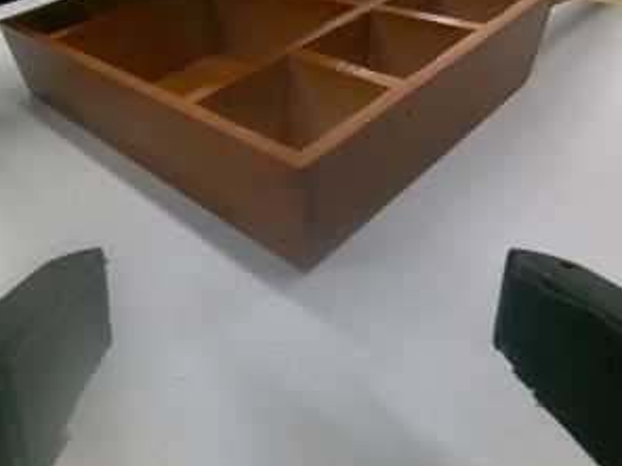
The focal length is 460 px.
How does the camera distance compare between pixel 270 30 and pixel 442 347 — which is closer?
pixel 442 347

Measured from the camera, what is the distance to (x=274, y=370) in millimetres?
146

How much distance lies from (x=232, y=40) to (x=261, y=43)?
0.03 meters

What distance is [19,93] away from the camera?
1.000 feet

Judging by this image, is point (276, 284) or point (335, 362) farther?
point (276, 284)

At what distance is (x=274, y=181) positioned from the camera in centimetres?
15.5

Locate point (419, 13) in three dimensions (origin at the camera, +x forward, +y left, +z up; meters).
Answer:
(0.226, -0.051, 0.105)

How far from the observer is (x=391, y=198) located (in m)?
0.20

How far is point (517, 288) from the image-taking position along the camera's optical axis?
8.8 cm

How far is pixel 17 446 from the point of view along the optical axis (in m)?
0.06

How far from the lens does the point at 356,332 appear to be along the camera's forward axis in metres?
0.16

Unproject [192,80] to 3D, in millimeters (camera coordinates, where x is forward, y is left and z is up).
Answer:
(298, 79, 101)

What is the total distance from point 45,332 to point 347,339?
0.348ft

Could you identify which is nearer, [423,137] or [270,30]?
[423,137]

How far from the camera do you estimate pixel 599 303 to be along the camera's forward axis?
0.243ft

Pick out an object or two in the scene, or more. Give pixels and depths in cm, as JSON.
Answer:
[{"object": "box", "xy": [236, 185], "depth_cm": 17.3}]

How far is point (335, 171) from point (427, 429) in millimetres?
84

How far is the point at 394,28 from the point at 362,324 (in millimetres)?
155
